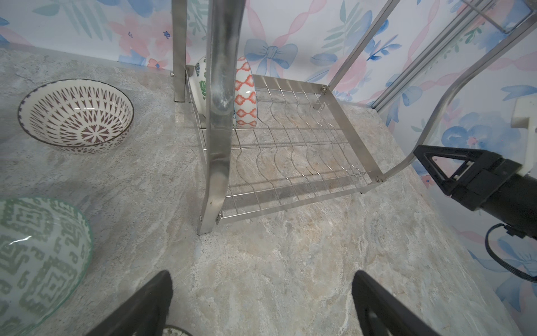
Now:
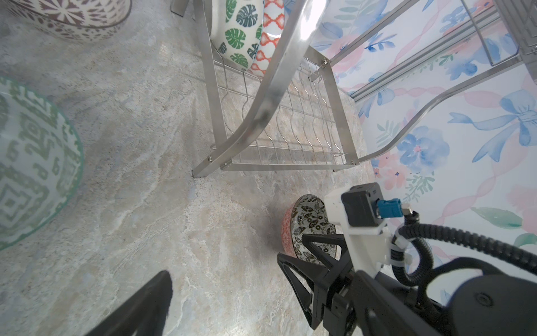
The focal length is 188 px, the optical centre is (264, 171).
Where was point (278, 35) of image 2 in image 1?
[251, 92]
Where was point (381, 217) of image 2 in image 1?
moved
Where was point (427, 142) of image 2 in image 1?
[483, 129]
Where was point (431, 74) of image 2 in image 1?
[460, 55]
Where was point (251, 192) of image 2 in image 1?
[259, 238]
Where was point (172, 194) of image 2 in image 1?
[180, 255]
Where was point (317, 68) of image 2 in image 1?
[318, 96]
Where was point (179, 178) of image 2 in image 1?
[186, 239]
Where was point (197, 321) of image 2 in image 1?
out of view
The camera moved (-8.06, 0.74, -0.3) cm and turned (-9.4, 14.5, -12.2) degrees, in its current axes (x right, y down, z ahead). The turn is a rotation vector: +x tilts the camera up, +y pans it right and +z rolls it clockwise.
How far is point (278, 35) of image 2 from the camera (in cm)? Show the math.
Same point in image 1: (251, 92)
Lens distortion: small, but non-square pixels can throw off triangulation
Depth by eye ≈ 26.4 cm
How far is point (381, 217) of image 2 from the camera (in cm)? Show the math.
Same point in image 1: it moved, so can't triangulate
Depth by eye ≈ 17.3 cm
